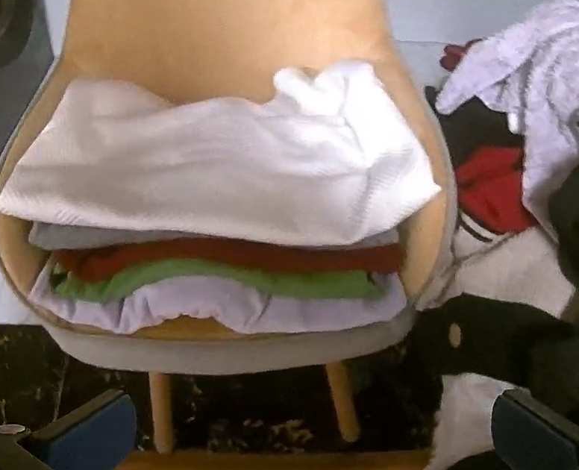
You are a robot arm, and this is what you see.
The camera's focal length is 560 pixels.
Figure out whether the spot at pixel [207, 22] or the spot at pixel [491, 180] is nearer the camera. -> The spot at pixel [491, 180].
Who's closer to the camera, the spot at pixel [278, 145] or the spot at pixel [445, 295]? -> The spot at pixel [445, 295].
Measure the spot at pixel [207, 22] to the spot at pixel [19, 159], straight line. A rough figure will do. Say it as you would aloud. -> Thirty-five centimetres.
